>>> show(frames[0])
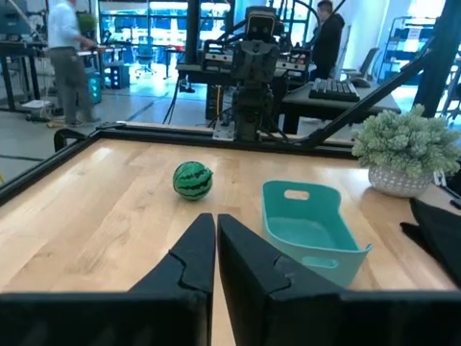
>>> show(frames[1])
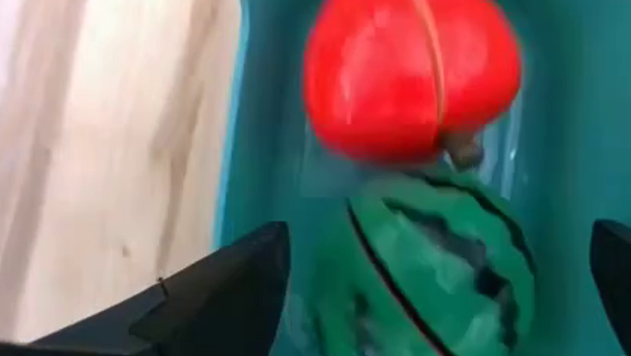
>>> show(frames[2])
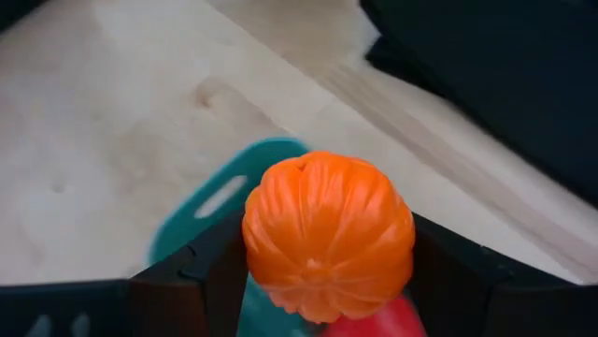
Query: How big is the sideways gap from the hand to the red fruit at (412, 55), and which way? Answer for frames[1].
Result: 0.2 inches left
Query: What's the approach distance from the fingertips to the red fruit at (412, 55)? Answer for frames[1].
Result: 0.7 inches
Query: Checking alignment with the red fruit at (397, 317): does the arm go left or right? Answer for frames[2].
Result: right
